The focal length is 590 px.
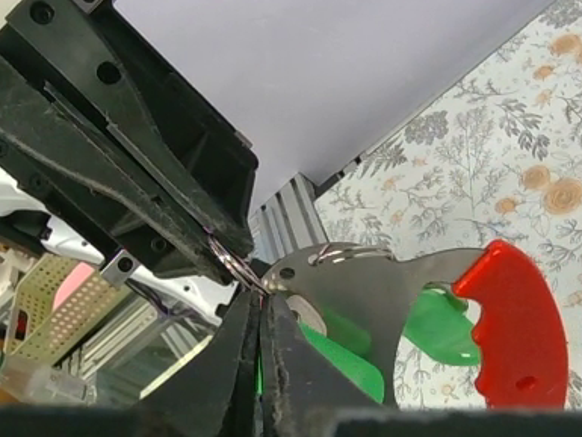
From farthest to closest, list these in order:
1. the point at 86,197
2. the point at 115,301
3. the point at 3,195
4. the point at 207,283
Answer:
the point at 115,301
the point at 207,283
the point at 3,195
the point at 86,197

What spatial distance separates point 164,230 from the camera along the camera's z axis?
0.531 ft

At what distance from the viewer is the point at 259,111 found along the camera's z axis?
799 mm

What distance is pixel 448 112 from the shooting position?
28.74 inches

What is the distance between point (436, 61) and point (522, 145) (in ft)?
0.758

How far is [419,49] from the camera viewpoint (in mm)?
790

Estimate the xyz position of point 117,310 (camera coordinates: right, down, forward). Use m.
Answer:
(-0.306, 0.163, 1.026)

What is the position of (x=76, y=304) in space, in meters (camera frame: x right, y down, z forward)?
(-0.371, 0.149, 1.004)

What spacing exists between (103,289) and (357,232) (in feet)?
1.645

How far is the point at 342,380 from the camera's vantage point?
87 millimetres

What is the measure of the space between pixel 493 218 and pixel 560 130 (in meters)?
0.111

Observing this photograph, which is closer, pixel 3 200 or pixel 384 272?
pixel 384 272

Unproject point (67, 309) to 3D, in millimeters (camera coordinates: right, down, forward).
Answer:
(-388, 157, 1005)

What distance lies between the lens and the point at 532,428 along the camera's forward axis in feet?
0.112

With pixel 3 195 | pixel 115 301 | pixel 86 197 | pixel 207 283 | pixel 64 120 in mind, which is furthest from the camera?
pixel 115 301

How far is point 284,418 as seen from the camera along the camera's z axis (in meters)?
0.072

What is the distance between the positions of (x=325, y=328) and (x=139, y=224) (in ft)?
0.267

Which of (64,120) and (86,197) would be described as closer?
(64,120)

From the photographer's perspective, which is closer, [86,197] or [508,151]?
[86,197]

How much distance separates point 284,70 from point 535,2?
32.6 cm

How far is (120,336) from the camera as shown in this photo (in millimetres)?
971

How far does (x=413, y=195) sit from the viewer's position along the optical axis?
2.268 ft

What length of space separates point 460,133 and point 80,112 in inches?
22.53
